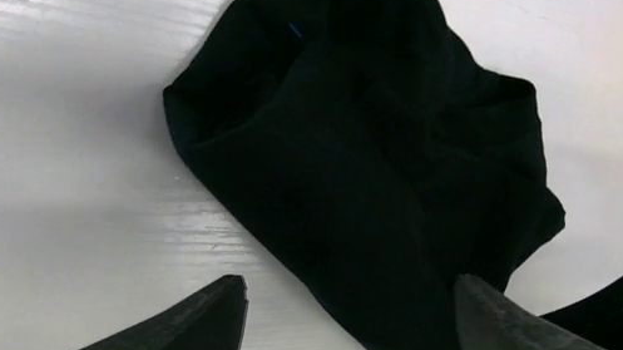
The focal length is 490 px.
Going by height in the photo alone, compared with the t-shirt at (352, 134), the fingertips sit lower.
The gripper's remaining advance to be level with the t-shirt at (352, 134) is 10.9 centimeters.
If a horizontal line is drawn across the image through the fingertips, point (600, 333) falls below it.
